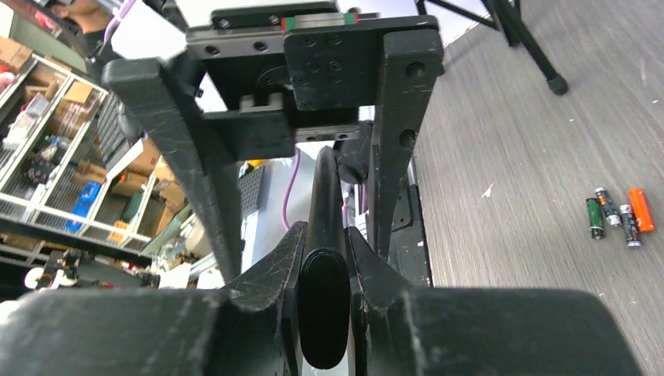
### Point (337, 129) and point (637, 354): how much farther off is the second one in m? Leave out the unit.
0.091

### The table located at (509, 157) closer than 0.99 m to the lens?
yes

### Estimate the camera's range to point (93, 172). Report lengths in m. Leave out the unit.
3.275

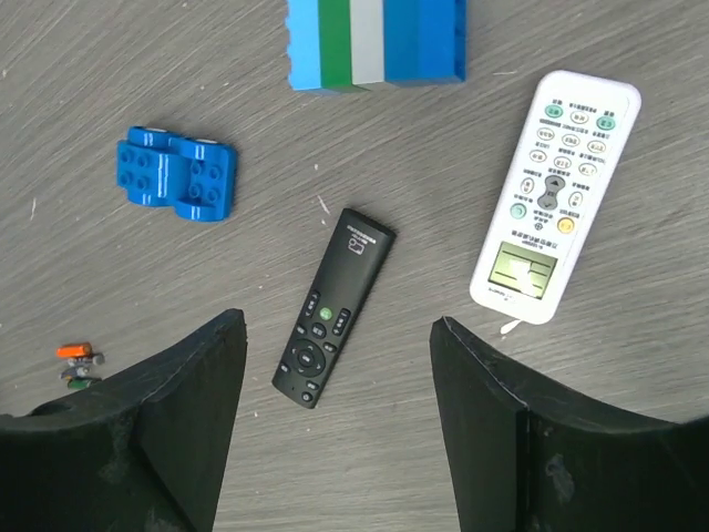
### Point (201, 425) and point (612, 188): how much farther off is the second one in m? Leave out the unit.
0.160

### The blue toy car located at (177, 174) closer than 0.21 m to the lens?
no

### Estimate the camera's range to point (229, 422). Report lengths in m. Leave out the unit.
0.127

